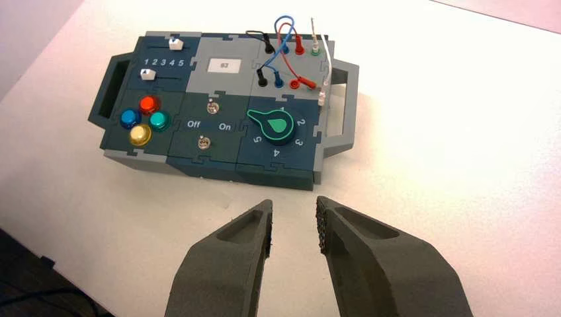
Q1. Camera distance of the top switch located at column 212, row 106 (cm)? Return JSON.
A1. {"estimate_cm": 39.9}

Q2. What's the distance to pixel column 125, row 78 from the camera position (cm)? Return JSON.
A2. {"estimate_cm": 43.7}

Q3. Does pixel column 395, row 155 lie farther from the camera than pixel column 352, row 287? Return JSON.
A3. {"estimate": true}

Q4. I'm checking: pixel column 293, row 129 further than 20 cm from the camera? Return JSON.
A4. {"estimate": true}

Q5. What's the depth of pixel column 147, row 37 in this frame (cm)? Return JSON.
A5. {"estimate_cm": 45.7}

